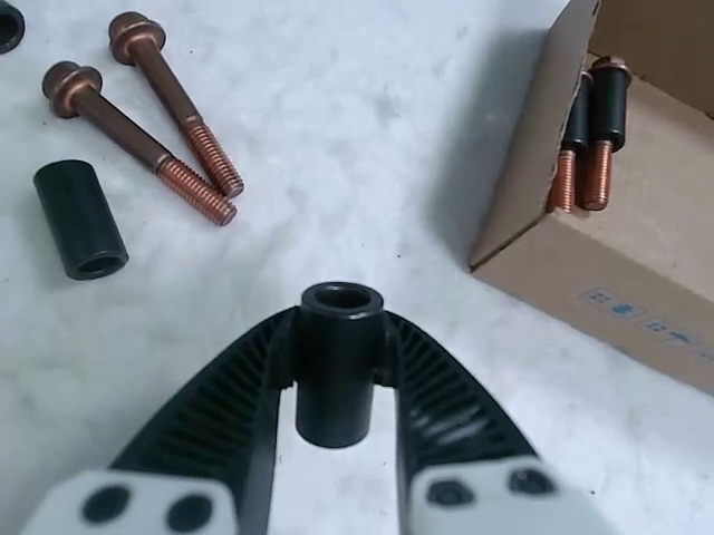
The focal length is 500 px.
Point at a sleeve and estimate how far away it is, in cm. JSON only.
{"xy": [337, 369], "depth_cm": 11.4}
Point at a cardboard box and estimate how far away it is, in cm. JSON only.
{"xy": [580, 269], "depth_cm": 14.3}
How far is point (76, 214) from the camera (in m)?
0.147
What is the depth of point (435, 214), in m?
0.183
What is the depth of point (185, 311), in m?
0.157
